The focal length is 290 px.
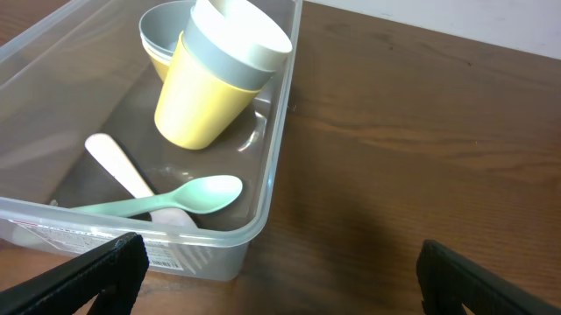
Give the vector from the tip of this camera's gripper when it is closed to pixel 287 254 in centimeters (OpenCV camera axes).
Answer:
(0.7, 4.3, 13.1)

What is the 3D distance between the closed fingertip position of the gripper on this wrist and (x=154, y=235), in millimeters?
61

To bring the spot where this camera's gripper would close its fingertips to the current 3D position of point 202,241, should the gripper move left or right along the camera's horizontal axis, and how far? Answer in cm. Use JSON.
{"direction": "left", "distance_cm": 3.3}

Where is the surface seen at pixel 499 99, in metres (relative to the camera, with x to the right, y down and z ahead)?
(0.322, -0.083, 0.409)

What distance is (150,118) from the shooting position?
0.300 m

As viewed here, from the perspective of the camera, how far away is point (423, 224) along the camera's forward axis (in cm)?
25.9

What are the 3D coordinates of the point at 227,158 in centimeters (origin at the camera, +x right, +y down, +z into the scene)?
(-4.9, 0.2, 27.9)

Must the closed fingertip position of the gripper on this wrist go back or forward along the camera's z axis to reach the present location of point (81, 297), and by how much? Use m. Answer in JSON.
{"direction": "back", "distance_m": 0.025}

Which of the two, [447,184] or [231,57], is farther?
[447,184]

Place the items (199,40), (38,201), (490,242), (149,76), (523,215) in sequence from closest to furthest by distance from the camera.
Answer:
(199,40) → (38,201) → (490,242) → (523,215) → (149,76)

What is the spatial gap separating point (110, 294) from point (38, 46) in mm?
209

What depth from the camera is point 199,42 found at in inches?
7.43

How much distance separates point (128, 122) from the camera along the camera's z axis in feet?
0.959

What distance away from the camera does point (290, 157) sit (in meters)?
0.290

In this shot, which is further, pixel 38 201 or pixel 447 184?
pixel 447 184

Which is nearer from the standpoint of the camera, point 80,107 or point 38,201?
point 38,201

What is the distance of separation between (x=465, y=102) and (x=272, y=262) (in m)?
0.354

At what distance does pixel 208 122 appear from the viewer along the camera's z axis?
23.8 cm

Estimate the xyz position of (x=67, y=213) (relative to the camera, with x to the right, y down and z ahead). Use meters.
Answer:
(-0.092, 0.025, 0.124)

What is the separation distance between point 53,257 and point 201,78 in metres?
0.167

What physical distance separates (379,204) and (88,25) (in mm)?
307

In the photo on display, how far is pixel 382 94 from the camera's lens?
38.1cm

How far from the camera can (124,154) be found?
25.8 centimetres

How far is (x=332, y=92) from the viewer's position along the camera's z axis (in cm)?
37.0

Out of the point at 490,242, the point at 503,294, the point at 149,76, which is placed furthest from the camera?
the point at 149,76

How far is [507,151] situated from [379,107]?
0.159 metres

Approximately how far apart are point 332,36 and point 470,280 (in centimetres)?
46.2
